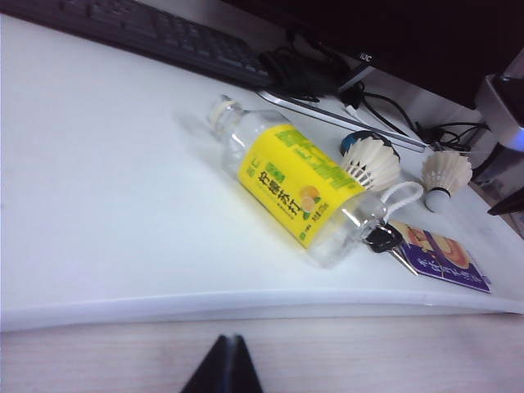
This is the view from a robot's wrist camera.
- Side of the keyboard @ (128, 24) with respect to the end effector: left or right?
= left
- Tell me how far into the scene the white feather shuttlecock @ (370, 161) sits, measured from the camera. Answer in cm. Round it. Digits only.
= 36
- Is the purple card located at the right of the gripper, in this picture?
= Yep.
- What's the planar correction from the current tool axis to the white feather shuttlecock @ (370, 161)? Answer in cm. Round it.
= 10 right; 6 down
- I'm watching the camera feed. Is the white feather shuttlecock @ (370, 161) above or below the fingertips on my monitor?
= Above.
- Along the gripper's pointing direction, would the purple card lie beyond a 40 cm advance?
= Nope.
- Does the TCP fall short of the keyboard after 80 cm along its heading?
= Nope.
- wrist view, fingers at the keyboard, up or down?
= up
